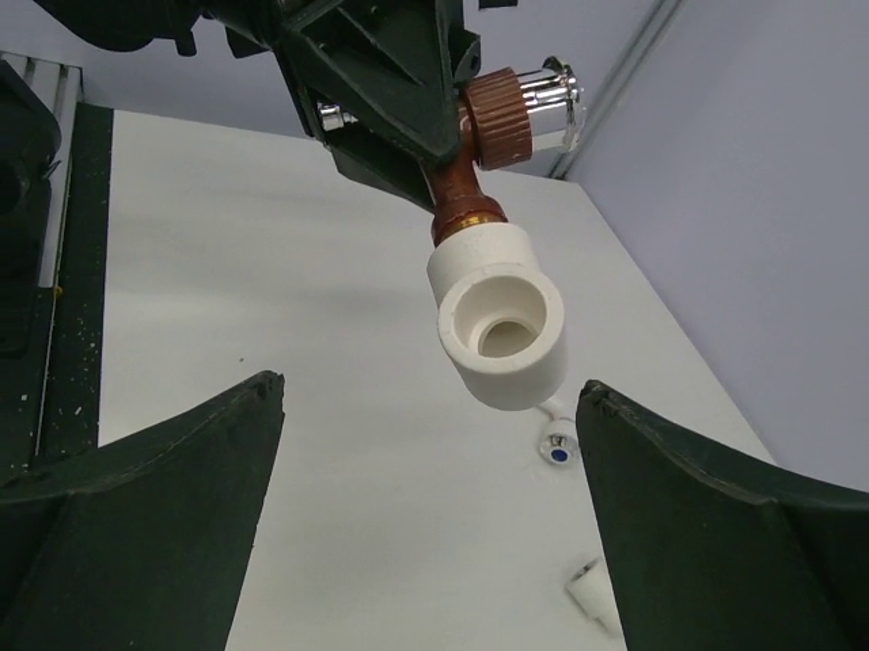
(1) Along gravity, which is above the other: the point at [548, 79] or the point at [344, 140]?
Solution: the point at [548, 79]
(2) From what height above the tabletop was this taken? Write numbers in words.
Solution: three hundred eighty-five millimetres
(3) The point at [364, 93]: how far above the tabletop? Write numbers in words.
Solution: two hundred ninety-four millimetres
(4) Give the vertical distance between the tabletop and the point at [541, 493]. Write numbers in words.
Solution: zero millimetres
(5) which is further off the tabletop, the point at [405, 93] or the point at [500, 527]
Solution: the point at [405, 93]
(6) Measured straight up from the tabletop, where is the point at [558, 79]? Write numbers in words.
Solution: three hundred twenty-two millimetres
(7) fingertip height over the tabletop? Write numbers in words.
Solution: two hundred seventy-one millimetres
